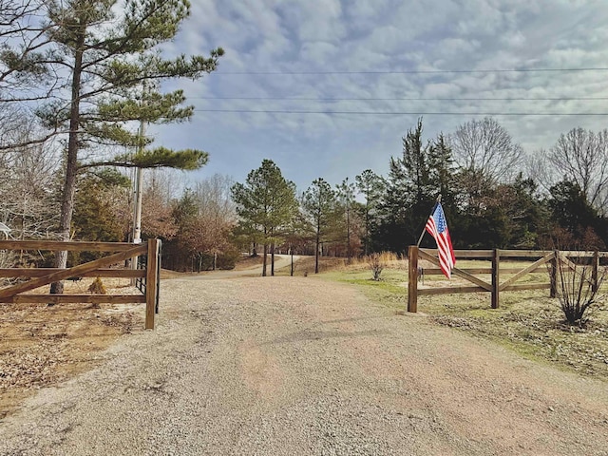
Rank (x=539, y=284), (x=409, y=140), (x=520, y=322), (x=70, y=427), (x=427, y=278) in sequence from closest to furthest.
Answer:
(x=70, y=427), (x=520, y=322), (x=539, y=284), (x=427, y=278), (x=409, y=140)

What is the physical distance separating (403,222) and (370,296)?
20817 mm

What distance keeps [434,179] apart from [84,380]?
29.9 meters

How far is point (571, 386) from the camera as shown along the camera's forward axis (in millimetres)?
3609

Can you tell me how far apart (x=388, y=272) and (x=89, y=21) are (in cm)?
1422

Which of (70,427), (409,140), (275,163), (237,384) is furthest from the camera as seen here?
(409,140)

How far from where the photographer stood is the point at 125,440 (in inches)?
103

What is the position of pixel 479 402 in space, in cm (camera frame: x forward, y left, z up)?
(324, -156, -155)

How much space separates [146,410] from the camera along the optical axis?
10.1 ft

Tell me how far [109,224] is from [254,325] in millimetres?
16736

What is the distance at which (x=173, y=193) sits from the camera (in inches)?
1439

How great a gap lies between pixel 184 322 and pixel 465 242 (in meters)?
25.3

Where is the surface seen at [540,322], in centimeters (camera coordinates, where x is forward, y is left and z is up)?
(626, -405, -162)

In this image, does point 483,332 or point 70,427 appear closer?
point 70,427

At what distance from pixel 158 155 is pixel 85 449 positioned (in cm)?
704

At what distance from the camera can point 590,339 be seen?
5219 millimetres

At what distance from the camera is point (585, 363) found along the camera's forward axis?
428 cm

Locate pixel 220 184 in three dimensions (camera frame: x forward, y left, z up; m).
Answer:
(44.94, 10.24, 5.32)

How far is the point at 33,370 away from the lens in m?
3.92

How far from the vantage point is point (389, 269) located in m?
18.4

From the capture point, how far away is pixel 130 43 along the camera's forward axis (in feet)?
25.6

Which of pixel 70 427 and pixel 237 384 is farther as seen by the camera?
pixel 237 384

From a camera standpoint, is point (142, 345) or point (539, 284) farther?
point (539, 284)
